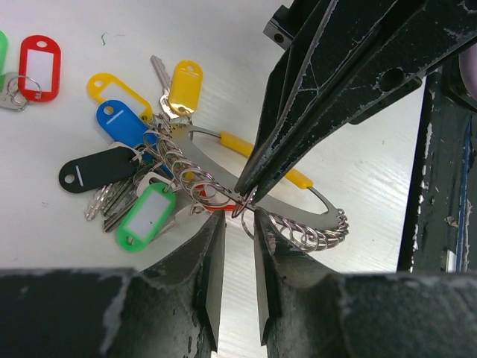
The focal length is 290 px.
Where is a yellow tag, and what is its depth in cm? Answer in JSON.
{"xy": [186, 85], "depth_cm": 22.4}
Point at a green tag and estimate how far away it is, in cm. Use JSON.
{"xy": [144, 219], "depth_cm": 18.5}
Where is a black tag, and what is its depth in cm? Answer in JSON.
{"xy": [95, 171], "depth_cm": 18.5}
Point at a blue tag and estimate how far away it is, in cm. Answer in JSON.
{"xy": [120, 122], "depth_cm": 19.5}
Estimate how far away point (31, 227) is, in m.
0.171
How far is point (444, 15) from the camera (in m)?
0.092
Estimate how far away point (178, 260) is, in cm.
8.4
